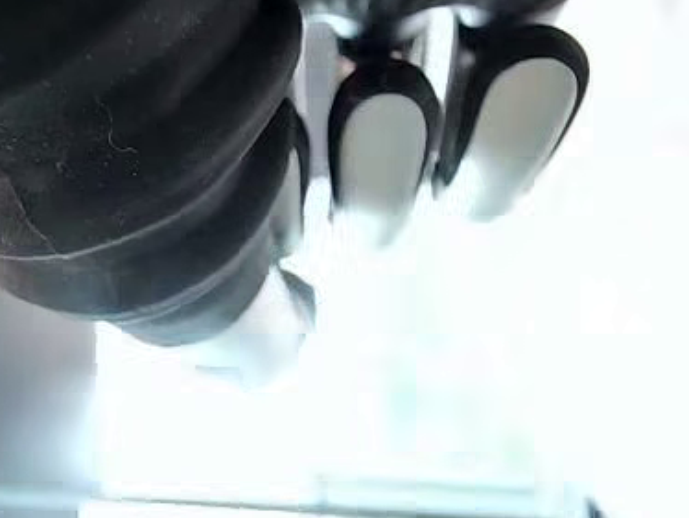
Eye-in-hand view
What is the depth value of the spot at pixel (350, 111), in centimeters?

about 8.4 cm

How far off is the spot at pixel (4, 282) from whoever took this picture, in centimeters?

about 7.0 cm

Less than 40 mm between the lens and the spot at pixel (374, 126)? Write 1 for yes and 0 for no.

0

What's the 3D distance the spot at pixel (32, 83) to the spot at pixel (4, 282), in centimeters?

about 3.5 cm

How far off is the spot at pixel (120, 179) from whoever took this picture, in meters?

about 0.058 m

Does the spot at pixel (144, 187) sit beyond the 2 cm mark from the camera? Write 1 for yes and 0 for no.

1

